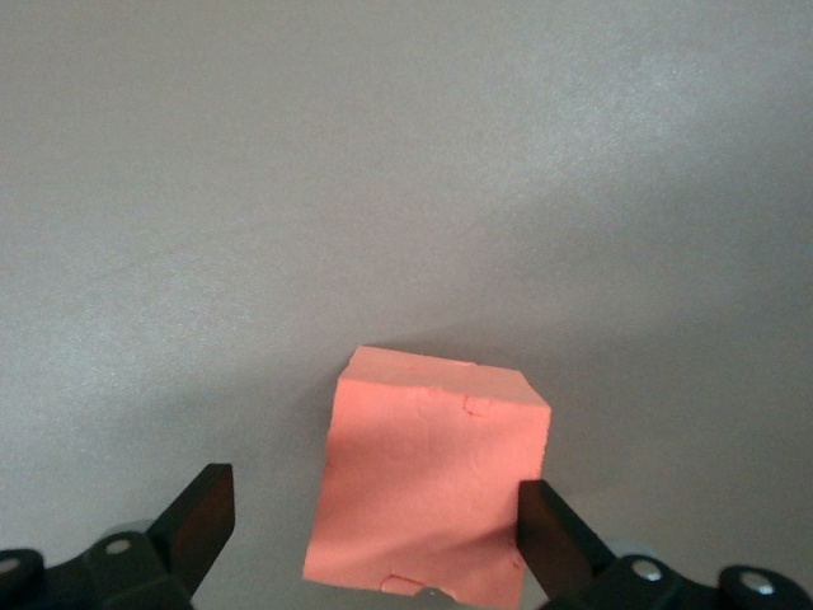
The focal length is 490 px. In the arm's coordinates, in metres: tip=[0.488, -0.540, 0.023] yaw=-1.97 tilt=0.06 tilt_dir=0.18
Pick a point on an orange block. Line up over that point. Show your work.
Orange block: pixel (431, 483)
Where the gripper would land: (379, 496)
Offset right in the image ≈ 0.017 m
Offset up in the image ≈ 0.016 m
Image right, in the arm's axes = (cos(yaw), sin(yaw)) = (cos(-1.97), sin(-1.97)) = (-0.389, -0.921)
Image up, in the arm's axes = (-sin(yaw), cos(yaw)) = (0.921, -0.389)
Move = offset right · image right + offset up · image up = 0.017 · (-0.389, -0.921) + 0.016 · (0.921, -0.389) = (0.008, -0.022) m
Goal = tip + move = (0.488, -0.540) + (0.008, -0.022) = (0.496, -0.562) m
Length of the move = √(0.008² + (-0.022)²) = 0.023 m
Lined up already (within 0.02 m)? 0.023 ≥ 0.02, so no
